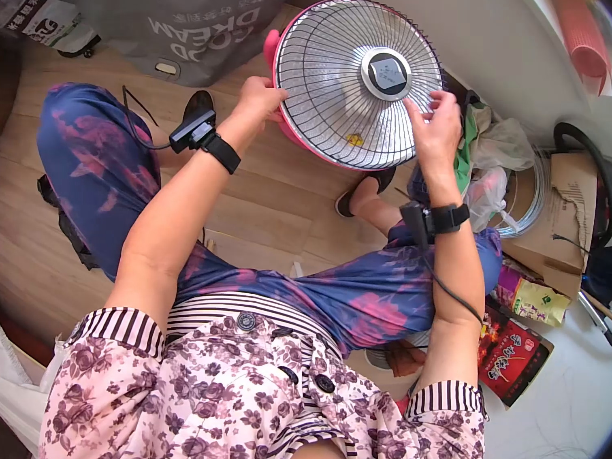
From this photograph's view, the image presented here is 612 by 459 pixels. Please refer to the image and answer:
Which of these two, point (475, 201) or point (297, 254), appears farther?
point (297, 254)

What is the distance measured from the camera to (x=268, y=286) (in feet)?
1.25

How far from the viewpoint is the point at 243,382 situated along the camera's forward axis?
0.522 ft

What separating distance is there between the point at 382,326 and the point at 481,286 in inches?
7.10

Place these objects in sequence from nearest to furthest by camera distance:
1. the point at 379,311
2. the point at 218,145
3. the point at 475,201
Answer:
the point at 218,145, the point at 379,311, the point at 475,201

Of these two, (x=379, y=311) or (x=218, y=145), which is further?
(x=379, y=311)

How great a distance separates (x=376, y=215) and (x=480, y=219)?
1.088 feet

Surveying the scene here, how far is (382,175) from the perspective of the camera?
2.308 feet

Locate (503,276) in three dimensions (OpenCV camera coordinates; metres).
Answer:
(0.908, 0.218, 0.862)

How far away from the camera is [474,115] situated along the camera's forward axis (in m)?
0.55

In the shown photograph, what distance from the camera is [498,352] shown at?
812mm

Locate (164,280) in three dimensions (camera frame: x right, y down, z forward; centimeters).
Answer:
(-16.5, 6.1, 25.5)

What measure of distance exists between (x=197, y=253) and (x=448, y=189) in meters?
0.38

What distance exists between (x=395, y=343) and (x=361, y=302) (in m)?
0.46

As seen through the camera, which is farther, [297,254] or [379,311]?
[297,254]

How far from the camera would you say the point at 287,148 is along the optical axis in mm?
713

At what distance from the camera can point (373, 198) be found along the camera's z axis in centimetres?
64.3

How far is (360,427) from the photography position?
170 mm

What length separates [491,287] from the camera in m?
0.35

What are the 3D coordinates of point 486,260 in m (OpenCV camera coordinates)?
(0.306, 0.054, 0.339)

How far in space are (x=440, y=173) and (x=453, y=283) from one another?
14.9cm

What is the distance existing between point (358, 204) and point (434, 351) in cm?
45.2

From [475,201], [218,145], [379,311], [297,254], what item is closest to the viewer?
[218,145]
